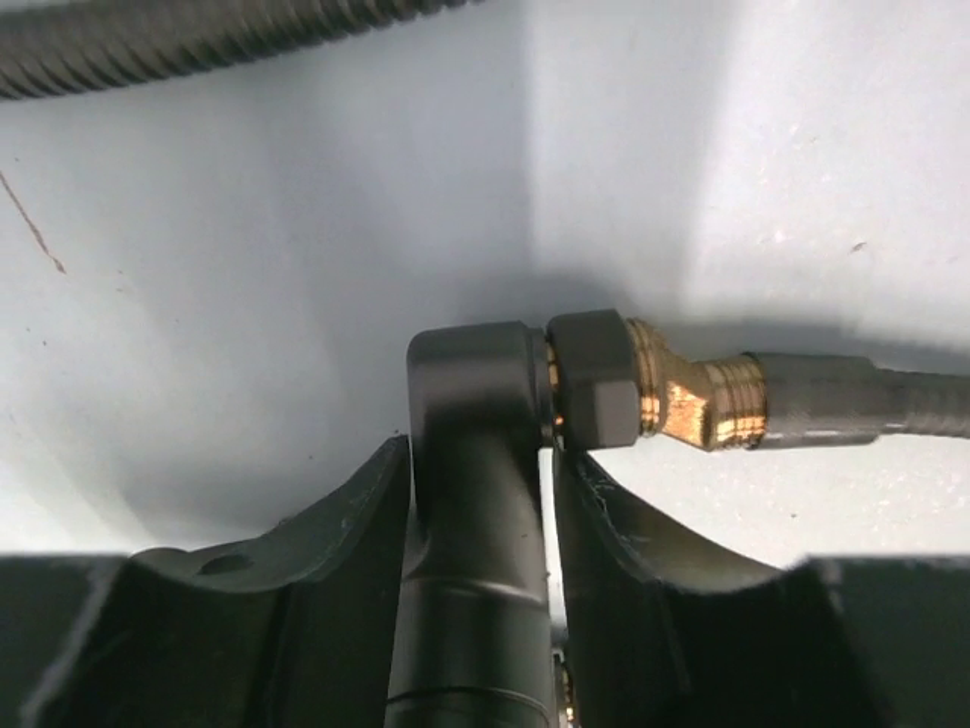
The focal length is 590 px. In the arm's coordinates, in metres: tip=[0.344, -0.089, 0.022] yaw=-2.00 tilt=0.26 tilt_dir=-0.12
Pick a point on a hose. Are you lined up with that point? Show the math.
Hose: at (96, 44)
Going straight down, the gripper lands at: (482, 439)
Error right in the picture ≈ -0.064 m
Error up in the picture ≈ 0.089 m
Picture right, in the arm's axes = (cos(yaw), sin(yaw)) = (cos(-2.00), sin(-2.00)) = (-0.416, -0.909)
Picture up, in the arm's axes = (-sin(yaw), cos(yaw)) = (0.909, -0.416)
Move = error right * picture right + error up * picture up = -0.064 * (-0.416, -0.909) + 0.089 * (0.909, -0.416) = (0.108, 0.021) m
New position = tip + move = (0.344, -0.089) + (0.108, 0.021) = (0.452, -0.068) m
Length of the move = sqrt(0.108^2 + 0.021^2) = 0.110 m
Lined up (within 0.02 m)? 0.110 >= 0.02, so no
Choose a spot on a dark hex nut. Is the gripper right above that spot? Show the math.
Dark hex nut: at (591, 342)
Going straight down, the gripper lands at: (482, 439)
Error right in the picture ≈ 0.023 m
Error up in the picture ≈ 0.038 m
Picture right, in the arm's axes = (cos(yaw), sin(yaw)) = (cos(-2.00), sin(-2.00)) = (-0.416, -0.909)
Picture up, in the arm's axes = (-sin(yaw), cos(yaw)) = (0.909, -0.416)
Move = error right * picture right + error up * picture up = 0.023 * (-0.416, -0.909) + 0.038 * (0.909, -0.416) = (0.025, -0.037) m
New position = tip + move = (0.344, -0.089) + (0.025, -0.037) = (0.369, -0.126) m
Length of the move = sqrt(0.025^2 + (-0.037)^2) = 0.045 m
Lined up (within 0.02 m)? 0.045 >= 0.02, so no
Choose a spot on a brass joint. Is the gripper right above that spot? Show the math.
Brass joint: at (708, 405)
Going straight down, the gripper lands at: (482, 439)
Error right in the picture ≈ 0.048 m
Error up in the picture ≈ 0.025 m
Picture right, in the arm's axes = (cos(yaw), sin(yaw)) = (cos(-2.00), sin(-2.00)) = (-0.416, -0.909)
Picture up, in the arm's axes = (-sin(yaw), cos(yaw)) = (0.909, -0.416)
Move = error right * picture right + error up * picture up = 0.048 * (-0.416, -0.909) + 0.025 * (0.909, -0.416) = (0.003, -0.054) m
New position = tip + move = (0.344, -0.089) + (0.003, -0.054) = (0.347, -0.143) m
Length of the move = sqrt(0.003^2 + (-0.054)^2) = 0.054 m
Lined up (within 0.02 m)? 0.054 >= 0.02, so no
